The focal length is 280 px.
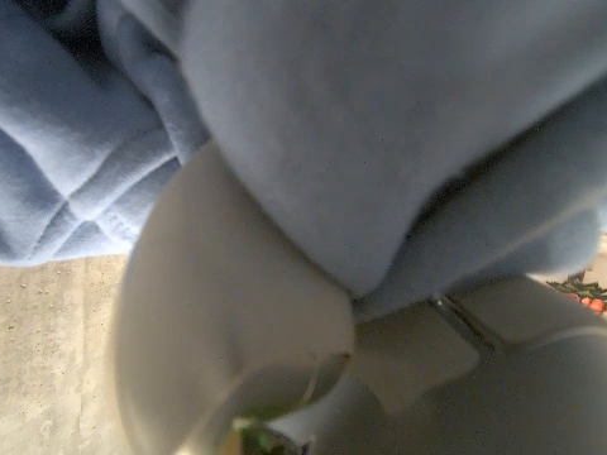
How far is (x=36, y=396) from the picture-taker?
70.3cm

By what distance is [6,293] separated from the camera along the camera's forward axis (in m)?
0.62

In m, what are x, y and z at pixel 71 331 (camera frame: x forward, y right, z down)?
(0.777, -0.698, 0.288)

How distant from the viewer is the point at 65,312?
757 mm

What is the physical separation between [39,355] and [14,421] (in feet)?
0.50

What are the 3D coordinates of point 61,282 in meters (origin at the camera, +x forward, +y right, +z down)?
(0.741, -0.694, 0.145)

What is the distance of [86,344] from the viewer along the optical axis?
2.708 ft

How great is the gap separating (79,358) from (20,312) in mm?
233

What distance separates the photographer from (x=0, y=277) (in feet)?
2.00

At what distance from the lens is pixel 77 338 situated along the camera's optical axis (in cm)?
79.6

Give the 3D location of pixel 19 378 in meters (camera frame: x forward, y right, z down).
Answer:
(0.663, -0.745, 0.364)

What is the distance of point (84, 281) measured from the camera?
803 mm

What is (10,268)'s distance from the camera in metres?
0.63

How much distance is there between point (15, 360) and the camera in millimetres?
653

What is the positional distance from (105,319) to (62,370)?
16.8cm

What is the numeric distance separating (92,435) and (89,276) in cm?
51.1
